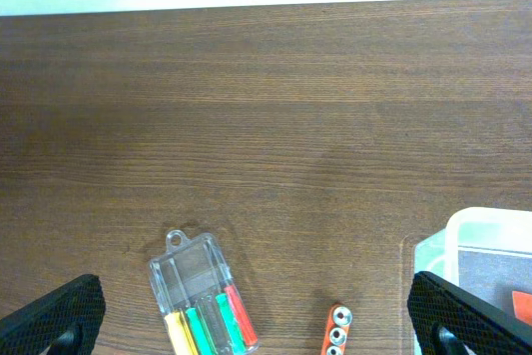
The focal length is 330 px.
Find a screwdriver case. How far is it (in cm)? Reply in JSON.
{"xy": [208, 321], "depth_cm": 29.8}
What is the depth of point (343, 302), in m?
0.299
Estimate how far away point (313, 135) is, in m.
0.358
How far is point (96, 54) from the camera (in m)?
0.429
